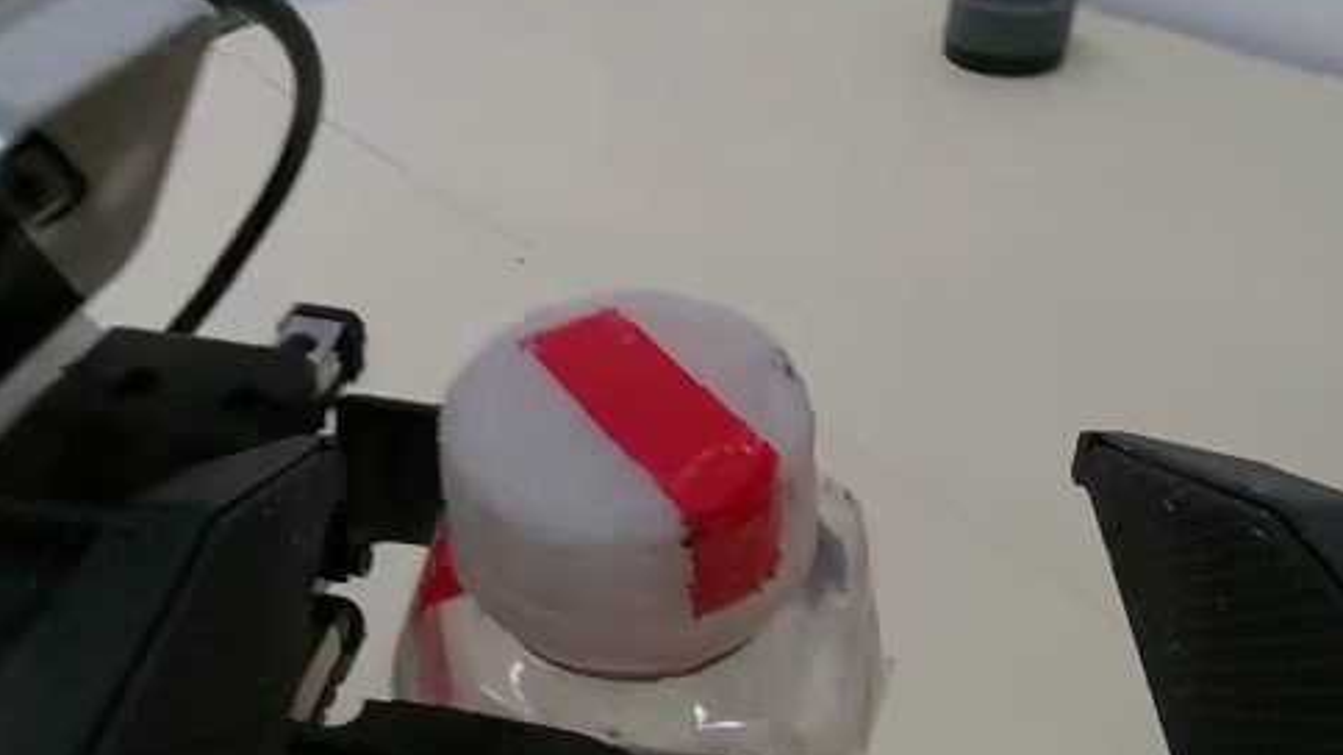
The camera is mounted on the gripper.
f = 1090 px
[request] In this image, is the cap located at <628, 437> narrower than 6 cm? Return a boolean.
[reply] True
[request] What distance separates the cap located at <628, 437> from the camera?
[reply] It's 10.0 cm away.
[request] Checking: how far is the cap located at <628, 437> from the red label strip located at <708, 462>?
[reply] They're about 0.8 cm apart.
